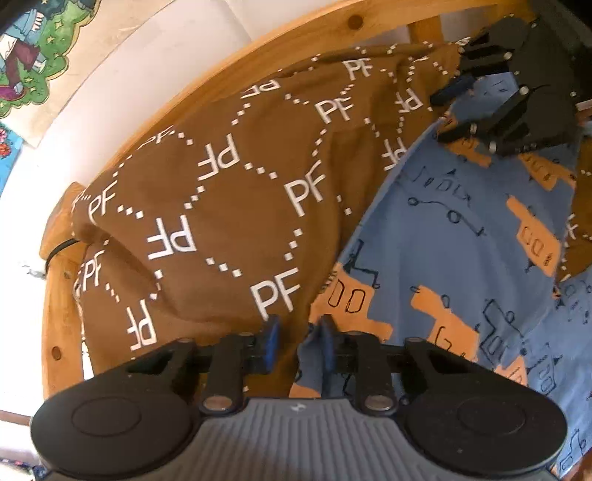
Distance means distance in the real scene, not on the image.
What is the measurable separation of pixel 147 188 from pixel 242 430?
16.1 cm

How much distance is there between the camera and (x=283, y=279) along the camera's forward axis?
151 mm

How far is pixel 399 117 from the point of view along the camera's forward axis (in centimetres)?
21.0

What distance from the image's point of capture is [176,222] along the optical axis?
15.2 cm

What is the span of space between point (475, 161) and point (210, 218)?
0.735 ft

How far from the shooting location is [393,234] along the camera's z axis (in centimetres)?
17.2

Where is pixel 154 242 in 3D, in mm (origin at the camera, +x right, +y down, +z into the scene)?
(-87, -5, 146)

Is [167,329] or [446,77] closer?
[167,329]

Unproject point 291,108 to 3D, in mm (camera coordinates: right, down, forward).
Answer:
(-8, -107, 188)

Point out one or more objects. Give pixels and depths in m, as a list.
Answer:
- brown blanket (221, 207): 0.159 m

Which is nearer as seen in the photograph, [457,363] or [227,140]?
[457,363]

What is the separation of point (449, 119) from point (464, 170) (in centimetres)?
6.2

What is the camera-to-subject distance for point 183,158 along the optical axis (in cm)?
16.9

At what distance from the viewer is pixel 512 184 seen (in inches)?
7.50

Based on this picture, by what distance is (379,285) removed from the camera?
0.159 meters

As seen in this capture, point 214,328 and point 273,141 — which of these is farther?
point 273,141

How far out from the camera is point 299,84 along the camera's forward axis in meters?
0.196

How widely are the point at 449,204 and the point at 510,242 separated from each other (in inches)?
2.85
